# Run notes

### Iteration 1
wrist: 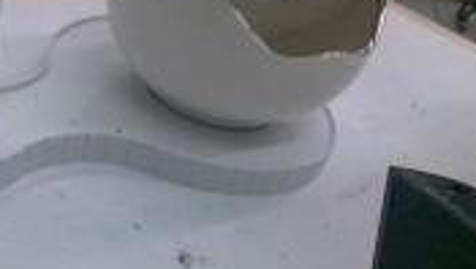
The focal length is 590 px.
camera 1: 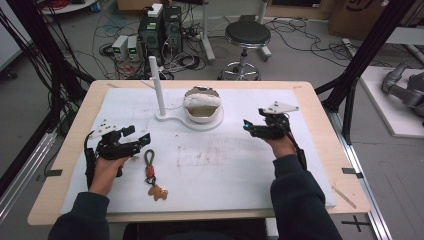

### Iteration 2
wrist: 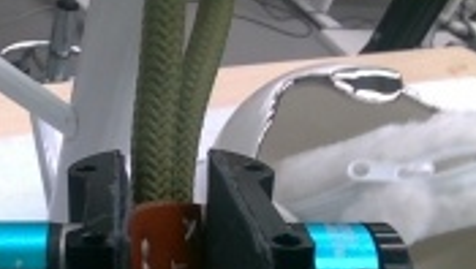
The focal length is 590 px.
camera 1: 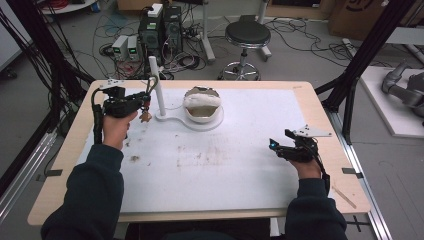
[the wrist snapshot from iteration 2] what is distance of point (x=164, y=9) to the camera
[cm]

11.3

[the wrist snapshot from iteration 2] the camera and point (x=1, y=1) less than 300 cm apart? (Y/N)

Y

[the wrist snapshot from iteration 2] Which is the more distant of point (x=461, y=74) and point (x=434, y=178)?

point (x=461, y=74)

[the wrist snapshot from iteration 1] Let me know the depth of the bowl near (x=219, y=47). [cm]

25.7

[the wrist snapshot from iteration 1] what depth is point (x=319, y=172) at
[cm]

33.4

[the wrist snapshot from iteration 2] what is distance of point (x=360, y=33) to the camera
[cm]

240.4

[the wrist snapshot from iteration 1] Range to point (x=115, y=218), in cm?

23.8

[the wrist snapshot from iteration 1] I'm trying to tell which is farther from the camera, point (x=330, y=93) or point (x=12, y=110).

point (x=330, y=93)

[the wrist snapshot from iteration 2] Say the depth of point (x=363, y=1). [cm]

273.1

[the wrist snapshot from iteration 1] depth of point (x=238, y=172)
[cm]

28.1

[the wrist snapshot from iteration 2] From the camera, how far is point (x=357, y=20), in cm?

252.1

